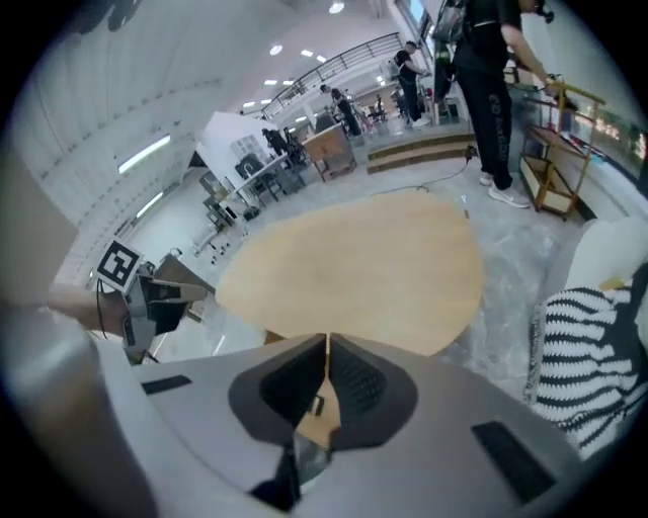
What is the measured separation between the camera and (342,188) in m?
1.997

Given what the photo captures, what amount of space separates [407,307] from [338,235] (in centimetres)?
28.7

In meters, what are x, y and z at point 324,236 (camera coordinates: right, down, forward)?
(-0.005, -0.074, 0.486)

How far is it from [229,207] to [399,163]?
14.029ft

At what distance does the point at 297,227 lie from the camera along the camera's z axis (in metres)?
0.636

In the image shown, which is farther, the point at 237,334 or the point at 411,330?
the point at 237,334

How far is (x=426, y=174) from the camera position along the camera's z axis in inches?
51.12

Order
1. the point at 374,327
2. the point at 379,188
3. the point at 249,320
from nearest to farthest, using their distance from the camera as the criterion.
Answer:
the point at 374,327
the point at 249,320
the point at 379,188

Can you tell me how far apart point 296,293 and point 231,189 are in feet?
17.067

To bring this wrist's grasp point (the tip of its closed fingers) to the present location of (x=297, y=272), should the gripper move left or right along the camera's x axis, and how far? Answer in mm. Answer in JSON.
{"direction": "left", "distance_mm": 75}

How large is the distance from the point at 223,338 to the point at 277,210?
235.6cm

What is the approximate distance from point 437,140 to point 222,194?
18.581 feet

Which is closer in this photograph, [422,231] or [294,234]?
[422,231]

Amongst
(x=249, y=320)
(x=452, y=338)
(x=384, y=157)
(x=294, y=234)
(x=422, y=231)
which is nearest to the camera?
(x=452, y=338)

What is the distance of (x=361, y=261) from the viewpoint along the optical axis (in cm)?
34.4

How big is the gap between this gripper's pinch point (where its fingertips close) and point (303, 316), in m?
0.225

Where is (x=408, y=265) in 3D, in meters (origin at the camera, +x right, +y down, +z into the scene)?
(0.161, 0.012, 0.279)

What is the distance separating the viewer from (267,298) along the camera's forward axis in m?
0.412

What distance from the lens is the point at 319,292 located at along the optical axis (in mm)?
340

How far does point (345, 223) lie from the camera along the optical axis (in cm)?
47.9

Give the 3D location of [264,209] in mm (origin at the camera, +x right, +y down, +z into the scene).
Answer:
(-1488, -1203, 3479)

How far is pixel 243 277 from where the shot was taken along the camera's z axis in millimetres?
577

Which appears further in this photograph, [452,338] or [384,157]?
[384,157]

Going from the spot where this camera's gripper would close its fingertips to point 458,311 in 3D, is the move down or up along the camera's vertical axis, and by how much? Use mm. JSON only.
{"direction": "down", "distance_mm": 25}

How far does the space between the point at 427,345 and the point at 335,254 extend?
0.948 ft

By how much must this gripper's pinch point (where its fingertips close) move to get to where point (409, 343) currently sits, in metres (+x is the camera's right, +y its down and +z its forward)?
(0.129, 0.070, 0.085)

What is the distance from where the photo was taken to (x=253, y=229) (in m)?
2.824
